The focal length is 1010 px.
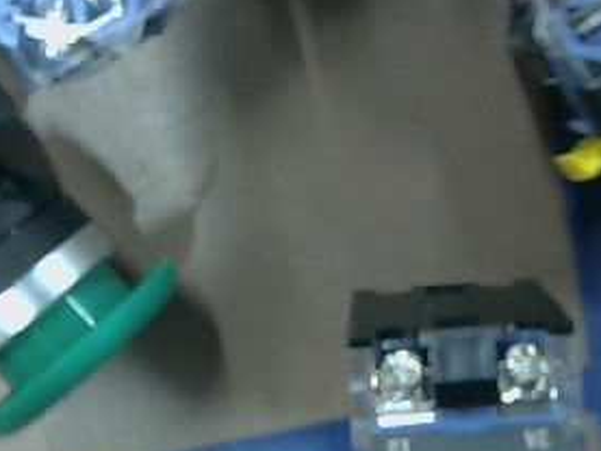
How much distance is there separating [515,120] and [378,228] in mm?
32

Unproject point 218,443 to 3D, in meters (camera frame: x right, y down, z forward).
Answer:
(-0.015, 0.041, 0.190)

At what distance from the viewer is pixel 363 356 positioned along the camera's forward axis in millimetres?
139

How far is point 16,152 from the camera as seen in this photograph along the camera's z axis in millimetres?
177

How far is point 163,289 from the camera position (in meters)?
0.157

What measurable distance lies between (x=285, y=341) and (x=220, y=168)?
3.4 centimetres

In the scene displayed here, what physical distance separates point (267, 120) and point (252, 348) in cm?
4.2

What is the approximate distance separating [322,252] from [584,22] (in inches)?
2.49

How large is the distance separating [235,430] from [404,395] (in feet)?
0.205

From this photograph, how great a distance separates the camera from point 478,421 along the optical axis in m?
0.134

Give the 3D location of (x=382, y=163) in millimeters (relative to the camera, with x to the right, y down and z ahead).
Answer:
(15, -11, 179)

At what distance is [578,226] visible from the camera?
184 millimetres

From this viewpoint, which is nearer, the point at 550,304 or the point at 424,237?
the point at 550,304

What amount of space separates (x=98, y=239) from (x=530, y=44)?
2.98 inches

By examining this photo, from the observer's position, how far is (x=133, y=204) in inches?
7.08

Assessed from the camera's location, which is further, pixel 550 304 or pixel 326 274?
pixel 326 274

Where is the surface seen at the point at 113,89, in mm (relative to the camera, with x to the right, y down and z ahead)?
(-32, -23, 175)

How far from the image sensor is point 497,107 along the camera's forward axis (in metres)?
0.178

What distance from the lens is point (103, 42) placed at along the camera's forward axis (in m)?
0.146

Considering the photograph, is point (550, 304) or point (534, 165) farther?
point (534, 165)

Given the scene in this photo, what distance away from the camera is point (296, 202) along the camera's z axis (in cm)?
18.1
